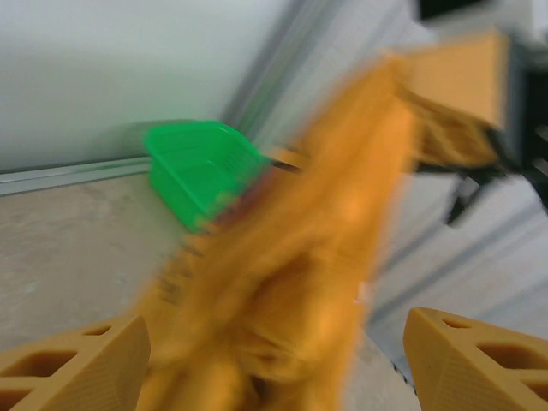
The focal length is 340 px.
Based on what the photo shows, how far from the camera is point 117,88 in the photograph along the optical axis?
59.5 cm

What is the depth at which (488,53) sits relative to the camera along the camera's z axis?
0.393 feet

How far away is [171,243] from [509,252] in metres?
0.60

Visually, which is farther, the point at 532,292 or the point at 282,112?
the point at 282,112

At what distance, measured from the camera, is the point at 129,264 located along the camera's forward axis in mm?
524

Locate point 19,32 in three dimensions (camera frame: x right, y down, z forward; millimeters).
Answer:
(-327, -222, 431)

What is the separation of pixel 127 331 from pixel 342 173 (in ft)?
0.28

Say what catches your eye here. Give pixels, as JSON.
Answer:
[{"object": "blurred shirt", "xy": [300, 257]}]

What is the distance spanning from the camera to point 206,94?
0.77m

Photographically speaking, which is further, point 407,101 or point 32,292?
point 32,292

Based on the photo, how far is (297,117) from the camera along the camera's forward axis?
77.5 cm

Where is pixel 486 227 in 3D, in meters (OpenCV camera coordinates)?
(0.394, 0.044, 0.603)

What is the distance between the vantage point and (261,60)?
2.580ft

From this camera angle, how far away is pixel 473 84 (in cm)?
12.0

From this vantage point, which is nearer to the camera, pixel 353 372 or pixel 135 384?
pixel 135 384

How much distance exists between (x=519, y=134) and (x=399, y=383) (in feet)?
2.20

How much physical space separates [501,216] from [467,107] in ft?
1.90

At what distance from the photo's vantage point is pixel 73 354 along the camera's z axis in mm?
71
